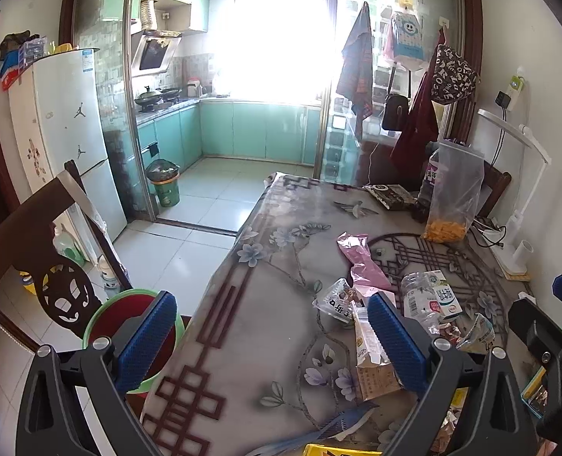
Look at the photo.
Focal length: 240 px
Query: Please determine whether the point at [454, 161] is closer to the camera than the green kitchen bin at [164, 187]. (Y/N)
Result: Y
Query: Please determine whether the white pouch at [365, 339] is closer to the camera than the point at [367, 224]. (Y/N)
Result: Y
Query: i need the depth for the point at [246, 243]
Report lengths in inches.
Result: 20.0 in
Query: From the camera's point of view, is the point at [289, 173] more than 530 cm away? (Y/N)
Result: N
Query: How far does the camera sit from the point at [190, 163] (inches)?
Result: 103.1 in
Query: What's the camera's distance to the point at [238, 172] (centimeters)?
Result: 252.9 cm
